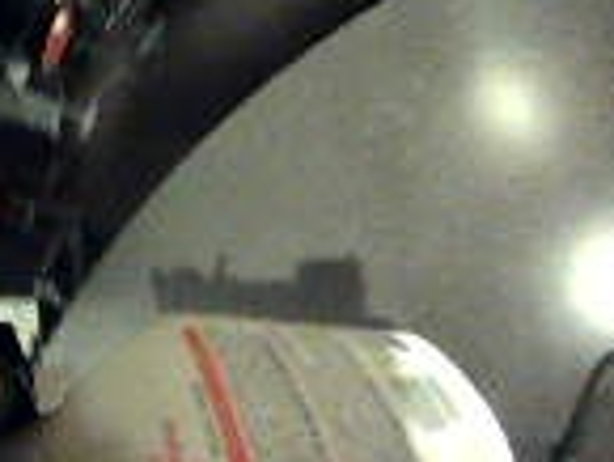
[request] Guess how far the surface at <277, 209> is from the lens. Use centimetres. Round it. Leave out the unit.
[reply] 26
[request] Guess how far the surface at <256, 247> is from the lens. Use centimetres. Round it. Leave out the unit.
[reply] 27
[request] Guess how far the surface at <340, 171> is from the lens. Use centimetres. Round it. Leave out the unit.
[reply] 24
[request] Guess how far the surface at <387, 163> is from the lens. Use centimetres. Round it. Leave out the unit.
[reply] 22
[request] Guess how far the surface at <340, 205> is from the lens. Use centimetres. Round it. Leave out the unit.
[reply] 23
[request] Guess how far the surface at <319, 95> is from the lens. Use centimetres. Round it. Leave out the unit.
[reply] 25
